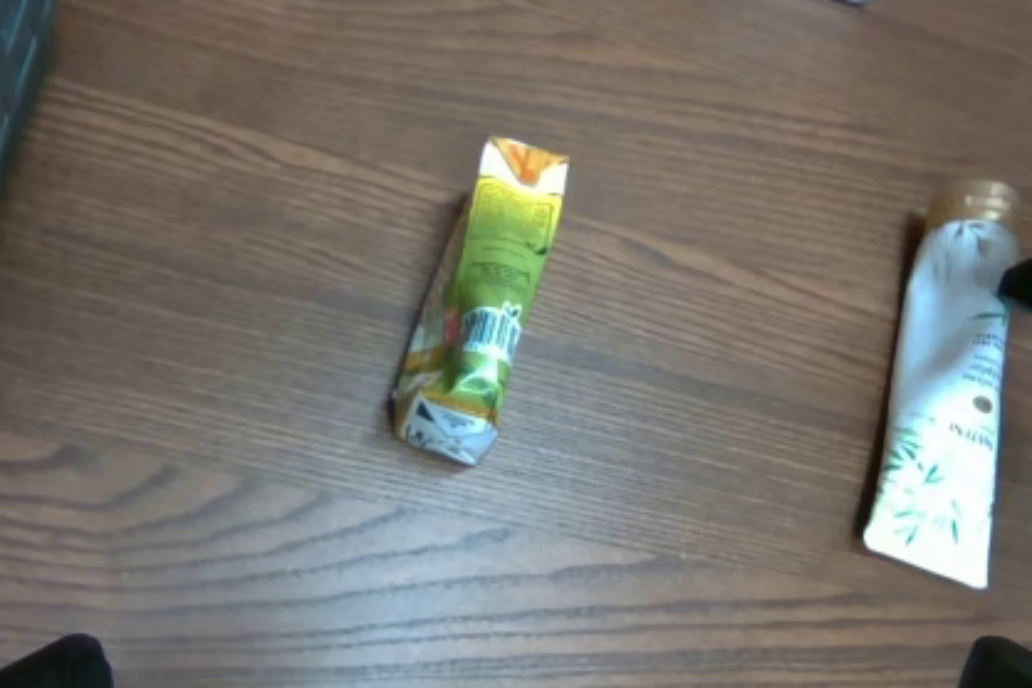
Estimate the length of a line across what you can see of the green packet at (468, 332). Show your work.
True span ~ 13.9 cm
Edges: (434, 452), (523, 145)
Span in pixels = sqrt((523 - 434)**2 + (452 - 145)**2) = 320 px
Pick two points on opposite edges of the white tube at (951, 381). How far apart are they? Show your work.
True span ~ 5.0 cm
Edges: (894, 376), (998, 386)
Span in pixels = sqrt((998 - 894)**2 + (386 - 376)**2) = 104 px
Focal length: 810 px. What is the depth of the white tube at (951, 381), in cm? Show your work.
Depth = focal length * true span / span in pixels = 810 * 5.0 / 104 = 38.9 cm
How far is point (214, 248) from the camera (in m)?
0.35
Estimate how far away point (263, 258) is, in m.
0.36
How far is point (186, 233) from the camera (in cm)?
35.4
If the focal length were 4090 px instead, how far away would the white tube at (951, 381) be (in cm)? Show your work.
Depth = focal length * true span / span in pixels = 4090 * 5.0 / 104 = 196.6 cm
